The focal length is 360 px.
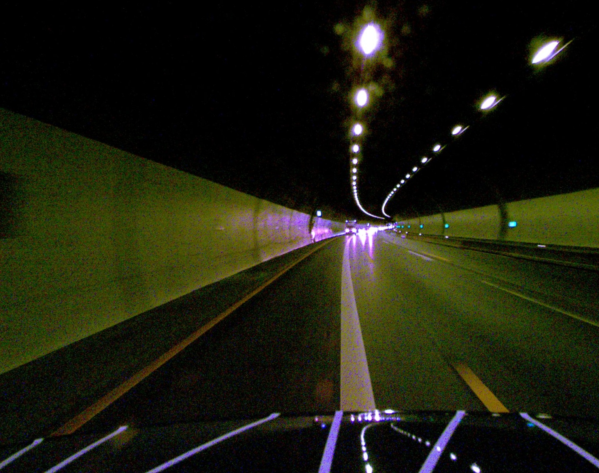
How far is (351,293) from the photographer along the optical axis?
8.95m

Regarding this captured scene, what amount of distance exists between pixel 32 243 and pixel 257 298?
4846mm

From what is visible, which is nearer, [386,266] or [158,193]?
[158,193]

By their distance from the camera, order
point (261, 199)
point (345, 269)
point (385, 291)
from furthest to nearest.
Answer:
point (261, 199), point (345, 269), point (385, 291)

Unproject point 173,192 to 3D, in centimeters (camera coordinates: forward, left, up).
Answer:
(877, 286, 103)

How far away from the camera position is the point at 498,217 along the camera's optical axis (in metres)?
28.8

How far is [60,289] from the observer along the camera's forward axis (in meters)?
5.58

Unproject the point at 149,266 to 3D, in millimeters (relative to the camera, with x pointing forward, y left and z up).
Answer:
(7902, 3042, -630)

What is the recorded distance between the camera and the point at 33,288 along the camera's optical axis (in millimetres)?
5137

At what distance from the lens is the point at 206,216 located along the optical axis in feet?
36.3

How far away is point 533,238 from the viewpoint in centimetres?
2248

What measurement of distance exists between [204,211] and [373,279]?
5.42 meters

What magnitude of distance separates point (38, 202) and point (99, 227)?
1304 millimetres

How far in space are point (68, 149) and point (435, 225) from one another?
174 ft

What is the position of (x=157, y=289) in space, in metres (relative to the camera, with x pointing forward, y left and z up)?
(7.99, 2.92, -1.11)

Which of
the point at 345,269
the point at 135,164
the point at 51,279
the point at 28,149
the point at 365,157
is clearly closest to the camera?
the point at 28,149

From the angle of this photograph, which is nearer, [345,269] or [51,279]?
[51,279]

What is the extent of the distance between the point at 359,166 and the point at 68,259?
32.4 m

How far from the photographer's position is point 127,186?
23.0 feet

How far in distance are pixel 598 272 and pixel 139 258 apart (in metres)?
7.63

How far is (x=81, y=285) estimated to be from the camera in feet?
19.6

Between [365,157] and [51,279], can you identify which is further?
[365,157]

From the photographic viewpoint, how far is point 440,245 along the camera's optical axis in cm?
2366
